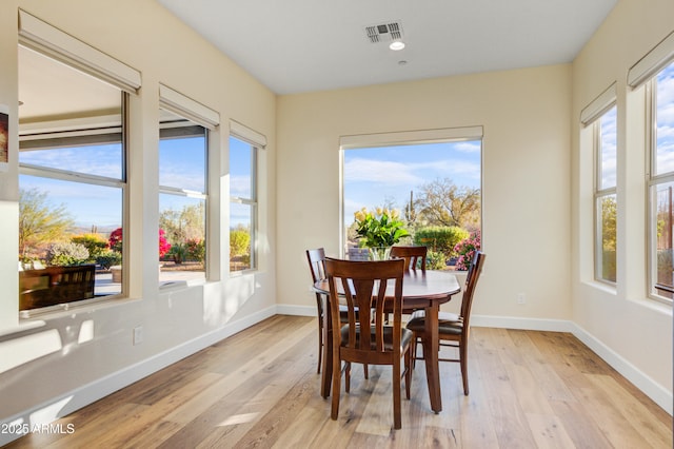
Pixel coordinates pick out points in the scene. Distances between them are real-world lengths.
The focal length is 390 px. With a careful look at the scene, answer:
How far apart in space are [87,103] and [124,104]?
0.29 m

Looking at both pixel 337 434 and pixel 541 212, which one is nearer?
pixel 337 434

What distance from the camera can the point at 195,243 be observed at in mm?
3746

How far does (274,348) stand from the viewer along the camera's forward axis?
12.0ft

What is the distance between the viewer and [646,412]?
2363 mm

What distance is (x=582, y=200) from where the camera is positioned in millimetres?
3949

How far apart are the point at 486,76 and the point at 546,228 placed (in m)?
1.85

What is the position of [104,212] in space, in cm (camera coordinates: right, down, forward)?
(-167, -9, 279)

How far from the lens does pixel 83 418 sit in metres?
2.29

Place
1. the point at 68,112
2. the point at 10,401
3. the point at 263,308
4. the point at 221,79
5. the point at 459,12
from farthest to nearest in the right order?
the point at 263,308
the point at 221,79
the point at 459,12
the point at 68,112
the point at 10,401

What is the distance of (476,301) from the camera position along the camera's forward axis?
4496 mm

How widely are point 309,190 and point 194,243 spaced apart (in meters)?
1.83

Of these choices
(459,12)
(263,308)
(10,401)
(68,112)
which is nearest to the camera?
(10,401)

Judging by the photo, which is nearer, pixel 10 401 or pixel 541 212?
pixel 10 401

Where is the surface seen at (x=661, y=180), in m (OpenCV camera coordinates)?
(2.29, -0.31, 2.73)

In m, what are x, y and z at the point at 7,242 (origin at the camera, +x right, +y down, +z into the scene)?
(-1.74, 0.10, 2.05)

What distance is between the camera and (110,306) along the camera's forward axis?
2652mm

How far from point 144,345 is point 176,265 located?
2.52ft

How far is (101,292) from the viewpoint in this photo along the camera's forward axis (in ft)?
9.06

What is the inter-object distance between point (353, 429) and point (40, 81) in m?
2.79

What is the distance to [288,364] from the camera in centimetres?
323

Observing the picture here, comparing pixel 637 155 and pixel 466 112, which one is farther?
pixel 466 112

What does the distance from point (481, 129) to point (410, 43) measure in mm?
1371
